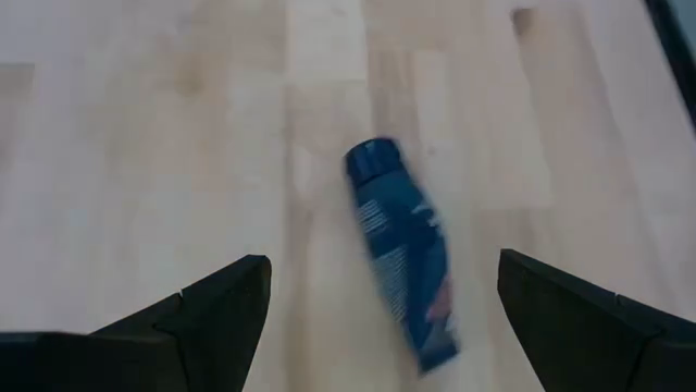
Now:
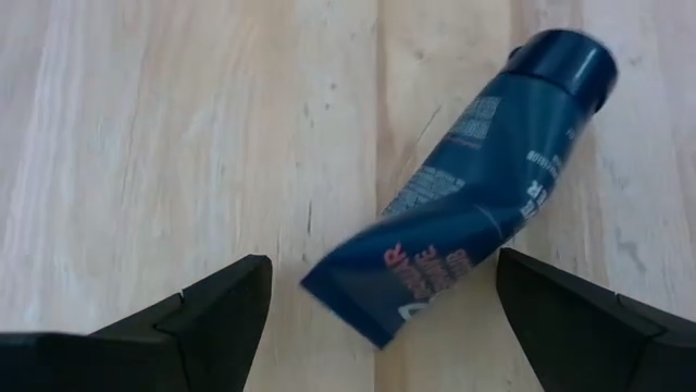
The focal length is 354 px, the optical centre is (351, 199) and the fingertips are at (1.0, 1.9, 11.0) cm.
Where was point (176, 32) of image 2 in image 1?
[136, 133]
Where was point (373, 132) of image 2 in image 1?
[286, 205]
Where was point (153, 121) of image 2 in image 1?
[117, 198]
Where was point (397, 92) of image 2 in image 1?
[301, 176]
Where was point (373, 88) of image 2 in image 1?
[284, 174]
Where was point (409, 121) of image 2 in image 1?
[311, 196]
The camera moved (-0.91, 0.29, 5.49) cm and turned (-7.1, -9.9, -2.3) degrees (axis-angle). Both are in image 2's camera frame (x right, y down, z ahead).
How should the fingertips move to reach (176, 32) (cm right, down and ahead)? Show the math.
Match in image 1: (136, 133)
Lens distortion: small
Corrected for the turn = (136, 133) rotated by (7.1, 9.9, 2.3) degrees = (211, 87)
Parallax in y = 87 - 32 = 55 px
Pixels from centre = 87 - 199 = -112 px
Depth = (focal length × move down - pixels from centre × move ahead) / parallax = (354 × 0.29 - (-112) × 5.49) / 55 = (102.66 - (-614.88)) / 55 = 717.54 / 55 = 13.0 cm
Right of the camera = (x - centre x) × depth / focal length = (176 - 351) × 13.0 / 354 = -6.4 cm
Down from the camera = (y - centre y) × depth / focal length = (32 - 199) × 13.0 / 354 = -6.1 cm
From the fingertips = (right, down, depth) - fingertips = (-6.4, -6.1, 13.0) - (1.0, 1.9, 11.0) = (-7.4, -8.0, 2.0) cm
Between the fingers? no
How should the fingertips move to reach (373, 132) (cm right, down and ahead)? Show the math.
Match in image 1: (286, 205)
Lens distortion: small
Corrected for the turn = (286, 205) rotated by (7.1, 9.9, 2.3) degrees = (348, 160)
Parallax in y = 160 - 132 = 28 px
Pixels from centre = 160 - 199 = -39 px
Depth = (focal length × move down - pixels from centre × move ahead) / parallax = (354 × 0.29 - (-39) × 5.49) / 28 = (102.66 - (-214.11)) / 28 = 316.77 / 28 = 11.3 cm
Right of the camera = (x - centre x) × depth / focal length = (373 - 351) × 11.3 / 354 = 0.7 cm
Down from the camera = (y - centre y) × depth / focal length = (132 - 199) × 11.3 / 354 = -2.1 cm
From the fingertips = (right, down, depth) - fingertips = (0.7, -2.1, 11.3) - (1.0, 1.9, 11.0) = (-0.3, -4.0, 0.3) cm
Between the fingers? no
